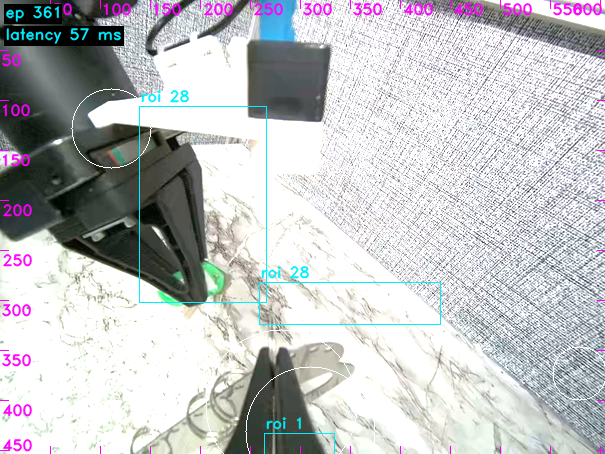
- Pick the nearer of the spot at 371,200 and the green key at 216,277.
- The green key at 216,277.
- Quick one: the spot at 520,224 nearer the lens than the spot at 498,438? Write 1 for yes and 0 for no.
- 0
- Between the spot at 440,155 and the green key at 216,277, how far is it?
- 52.9cm.
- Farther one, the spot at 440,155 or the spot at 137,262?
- The spot at 440,155.
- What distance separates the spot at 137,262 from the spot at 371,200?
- 57.0cm.
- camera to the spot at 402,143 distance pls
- 57.1cm.
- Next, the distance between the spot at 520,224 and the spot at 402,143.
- 24.8cm.
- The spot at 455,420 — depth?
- 39.3cm.
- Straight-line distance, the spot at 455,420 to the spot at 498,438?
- 6.6cm.
